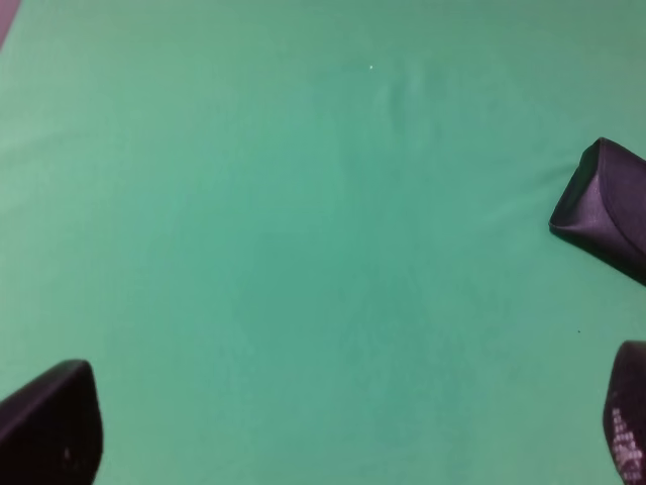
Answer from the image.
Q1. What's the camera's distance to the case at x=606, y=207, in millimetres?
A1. 398 mm

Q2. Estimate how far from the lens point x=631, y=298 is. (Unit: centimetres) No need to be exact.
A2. 40 cm

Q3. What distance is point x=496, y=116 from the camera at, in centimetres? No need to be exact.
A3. 46 cm

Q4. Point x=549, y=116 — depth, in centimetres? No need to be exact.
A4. 46 cm

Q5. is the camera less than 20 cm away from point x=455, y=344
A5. no

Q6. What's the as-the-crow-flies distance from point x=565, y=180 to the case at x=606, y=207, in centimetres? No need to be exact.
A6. 5 cm

